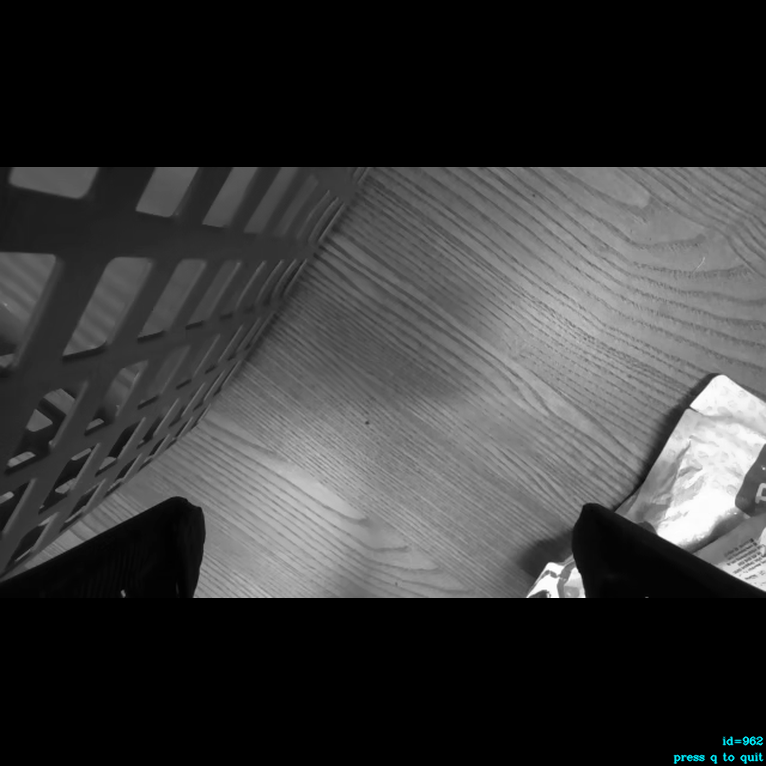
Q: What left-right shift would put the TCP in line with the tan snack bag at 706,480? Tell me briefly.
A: Should be 7.7 in right.
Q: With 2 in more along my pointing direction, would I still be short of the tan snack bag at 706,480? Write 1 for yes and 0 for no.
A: 1
